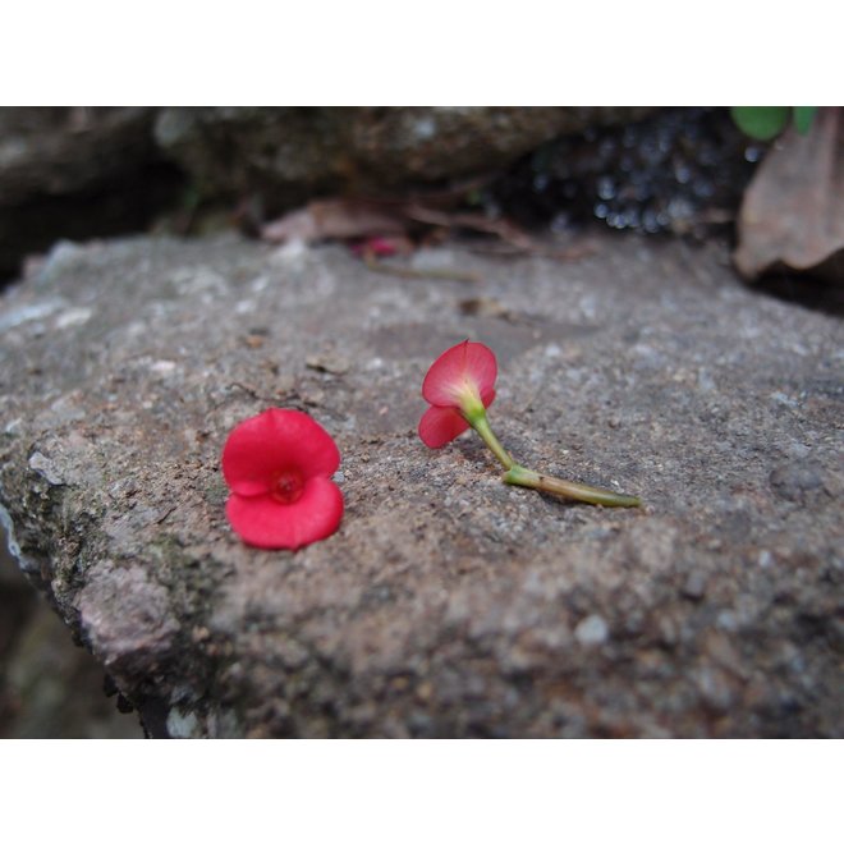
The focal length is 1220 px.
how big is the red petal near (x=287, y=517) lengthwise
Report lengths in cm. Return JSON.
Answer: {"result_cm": 1.2}
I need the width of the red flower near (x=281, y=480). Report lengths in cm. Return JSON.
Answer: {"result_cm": 1.1}
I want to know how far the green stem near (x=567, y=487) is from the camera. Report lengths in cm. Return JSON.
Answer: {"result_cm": 13.0}
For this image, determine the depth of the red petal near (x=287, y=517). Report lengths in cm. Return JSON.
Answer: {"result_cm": 12.8}
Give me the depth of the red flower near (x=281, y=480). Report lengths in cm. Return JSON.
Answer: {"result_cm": 13.0}
